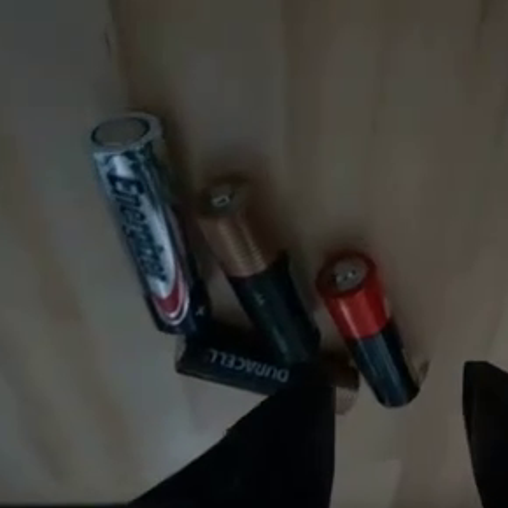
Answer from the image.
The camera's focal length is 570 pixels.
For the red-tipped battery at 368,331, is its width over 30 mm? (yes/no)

No.

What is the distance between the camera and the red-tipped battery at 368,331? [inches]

5.3 in.

